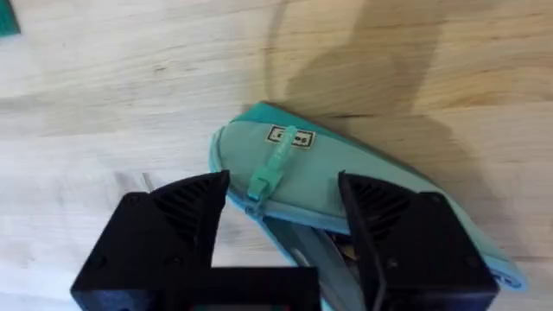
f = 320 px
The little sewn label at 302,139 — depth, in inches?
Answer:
~9.4 inches
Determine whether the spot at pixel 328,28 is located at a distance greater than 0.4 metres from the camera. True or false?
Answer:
false
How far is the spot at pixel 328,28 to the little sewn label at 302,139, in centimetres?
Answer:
~8.8 centimetres
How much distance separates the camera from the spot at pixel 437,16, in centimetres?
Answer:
~22.5 centimetres
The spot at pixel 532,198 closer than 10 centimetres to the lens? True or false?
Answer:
false
